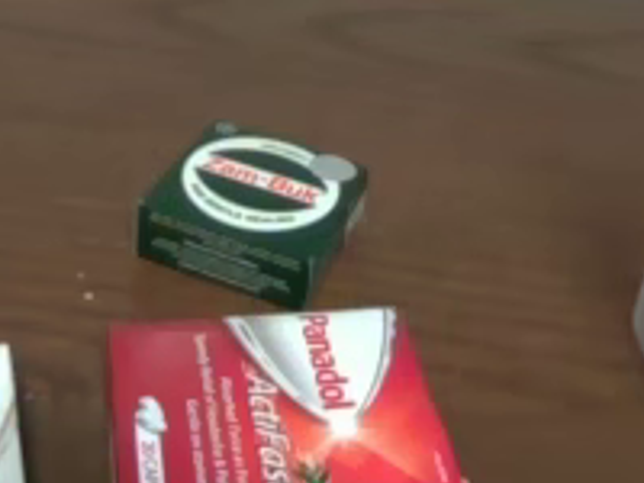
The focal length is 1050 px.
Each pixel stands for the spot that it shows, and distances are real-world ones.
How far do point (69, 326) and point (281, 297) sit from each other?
0.229 feet

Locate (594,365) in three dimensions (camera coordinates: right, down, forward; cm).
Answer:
(9.3, 4.1, 35.9)

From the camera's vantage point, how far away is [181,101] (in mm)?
458

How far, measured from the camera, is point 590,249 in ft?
1.34

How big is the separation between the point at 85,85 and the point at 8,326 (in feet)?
0.49

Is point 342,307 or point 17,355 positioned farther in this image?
point 342,307

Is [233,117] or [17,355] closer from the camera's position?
[17,355]

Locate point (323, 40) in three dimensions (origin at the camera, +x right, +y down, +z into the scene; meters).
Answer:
(0.001, -0.101, 0.516)

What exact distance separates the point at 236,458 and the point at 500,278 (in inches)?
5.87

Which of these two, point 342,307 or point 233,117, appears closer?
point 342,307

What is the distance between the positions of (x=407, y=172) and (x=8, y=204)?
15.8 centimetres

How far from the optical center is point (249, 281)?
0.36m

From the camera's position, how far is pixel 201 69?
0.48 metres

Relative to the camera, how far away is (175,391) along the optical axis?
289mm

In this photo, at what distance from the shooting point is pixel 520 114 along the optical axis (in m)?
0.48

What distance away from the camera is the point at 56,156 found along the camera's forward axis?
416mm

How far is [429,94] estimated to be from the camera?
488 mm

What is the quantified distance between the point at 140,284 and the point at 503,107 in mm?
205

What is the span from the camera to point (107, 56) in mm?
480

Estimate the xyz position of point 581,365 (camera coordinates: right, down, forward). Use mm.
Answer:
(88, 41, 358)

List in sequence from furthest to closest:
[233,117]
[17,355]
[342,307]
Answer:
[233,117]
[342,307]
[17,355]

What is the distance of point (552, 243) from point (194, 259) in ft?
0.46

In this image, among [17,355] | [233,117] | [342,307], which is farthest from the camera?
[233,117]
